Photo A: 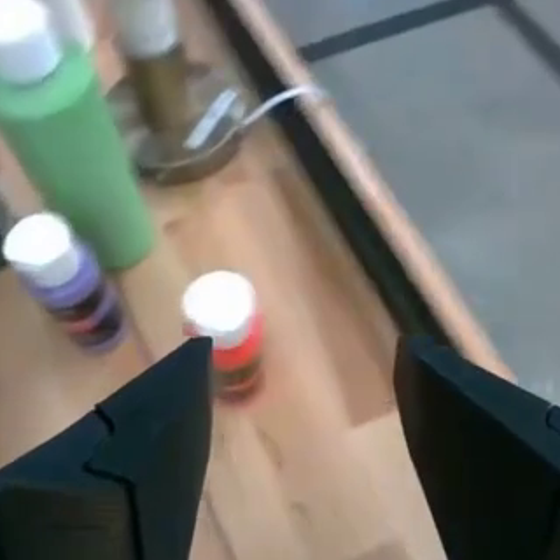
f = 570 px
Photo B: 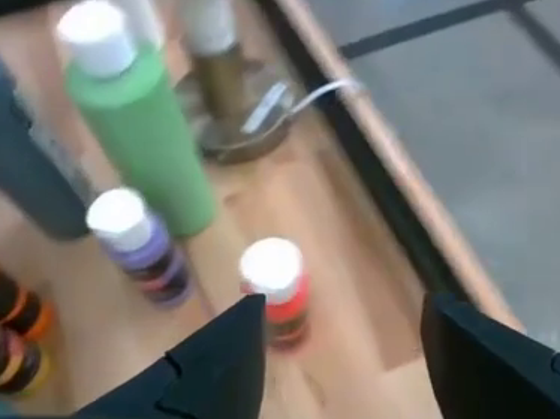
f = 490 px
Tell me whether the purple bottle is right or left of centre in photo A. left
